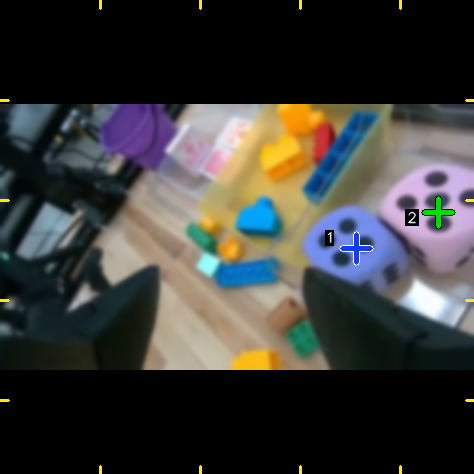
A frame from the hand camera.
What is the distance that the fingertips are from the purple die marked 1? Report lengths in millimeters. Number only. 231
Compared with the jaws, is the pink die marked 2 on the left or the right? right
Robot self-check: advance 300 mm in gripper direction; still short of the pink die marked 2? no
